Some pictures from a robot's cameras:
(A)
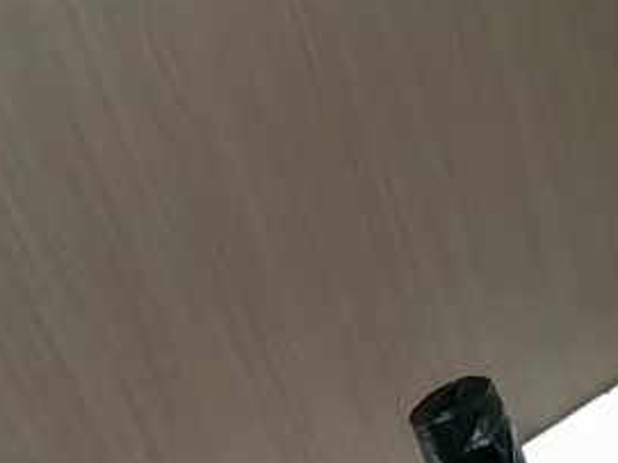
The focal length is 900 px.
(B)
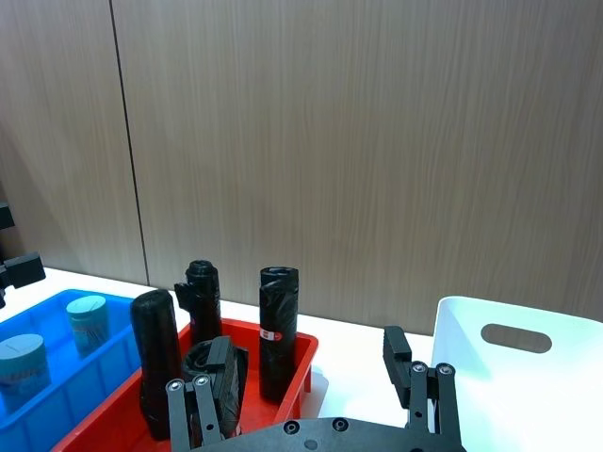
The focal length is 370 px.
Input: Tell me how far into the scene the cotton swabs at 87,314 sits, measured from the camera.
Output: 0.495 m
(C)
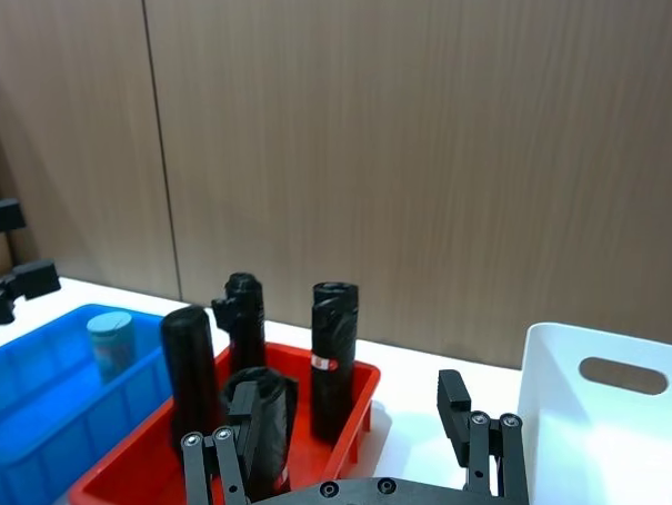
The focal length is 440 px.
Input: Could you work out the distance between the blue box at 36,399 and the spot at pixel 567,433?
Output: 0.604 m
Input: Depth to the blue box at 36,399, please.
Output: 0.515 m
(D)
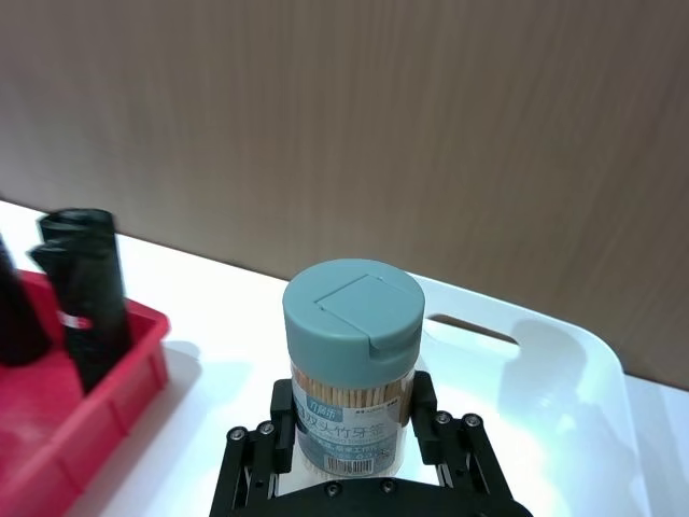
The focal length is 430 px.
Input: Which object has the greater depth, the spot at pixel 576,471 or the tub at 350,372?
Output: The spot at pixel 576,471
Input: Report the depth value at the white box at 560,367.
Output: 0.329 m
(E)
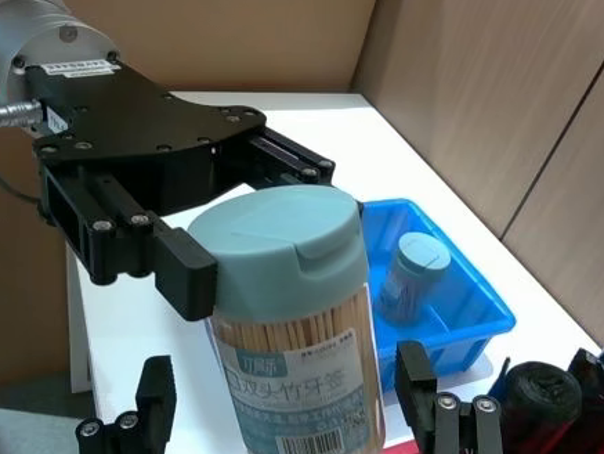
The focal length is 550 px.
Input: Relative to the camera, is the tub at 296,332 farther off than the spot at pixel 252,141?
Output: No
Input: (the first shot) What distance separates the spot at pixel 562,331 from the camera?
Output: 0.663 m
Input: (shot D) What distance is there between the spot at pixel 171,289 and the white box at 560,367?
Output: 0.397 m
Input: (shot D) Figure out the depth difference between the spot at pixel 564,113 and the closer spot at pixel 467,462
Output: 0.185 m
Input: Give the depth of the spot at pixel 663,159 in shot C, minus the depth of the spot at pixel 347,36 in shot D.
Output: 0.110 m
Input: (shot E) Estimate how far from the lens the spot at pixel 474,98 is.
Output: 0.705 m
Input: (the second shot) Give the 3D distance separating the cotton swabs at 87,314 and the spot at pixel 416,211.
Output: 0.481 m
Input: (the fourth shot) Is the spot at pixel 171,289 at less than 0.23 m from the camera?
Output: No
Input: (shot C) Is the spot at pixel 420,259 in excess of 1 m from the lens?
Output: No
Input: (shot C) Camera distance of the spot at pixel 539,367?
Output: 0.467 m
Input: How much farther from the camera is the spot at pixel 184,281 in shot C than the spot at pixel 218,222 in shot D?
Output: 0.249 m
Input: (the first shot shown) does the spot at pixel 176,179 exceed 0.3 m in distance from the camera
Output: Yes
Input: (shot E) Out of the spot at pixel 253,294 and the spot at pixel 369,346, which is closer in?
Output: The spot at pixel 253,294
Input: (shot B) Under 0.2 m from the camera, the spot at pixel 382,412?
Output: No
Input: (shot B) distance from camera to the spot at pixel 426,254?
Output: 0.557 m
